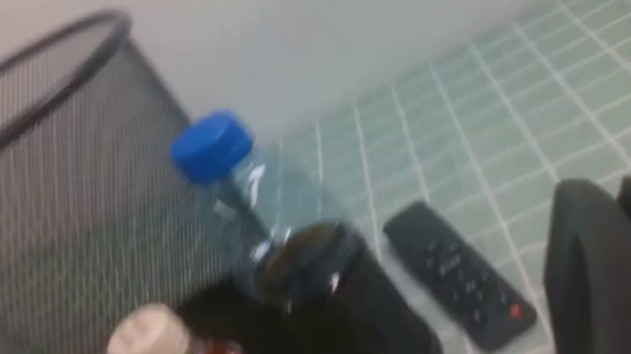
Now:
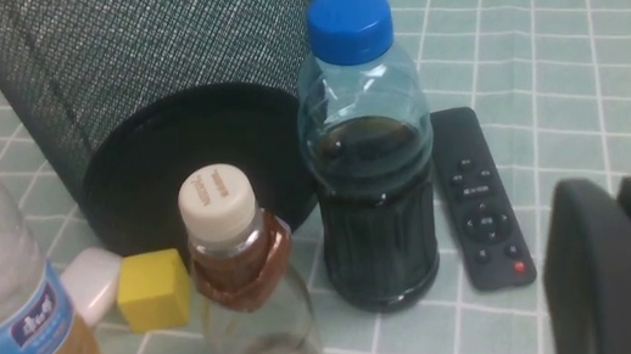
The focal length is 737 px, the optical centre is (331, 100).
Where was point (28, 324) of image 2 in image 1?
out of view
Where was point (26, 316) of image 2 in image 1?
out of view
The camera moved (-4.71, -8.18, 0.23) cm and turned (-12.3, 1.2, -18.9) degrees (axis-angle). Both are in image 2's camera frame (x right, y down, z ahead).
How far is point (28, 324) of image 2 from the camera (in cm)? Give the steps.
Match in image 1: out of view, so can't triangulate
Depth by eye ≈ 39.3 cm
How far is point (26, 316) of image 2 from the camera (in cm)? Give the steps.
Match in image 1: out of view, so can't triangulate
Depth by eye ≈ 39.0 cm
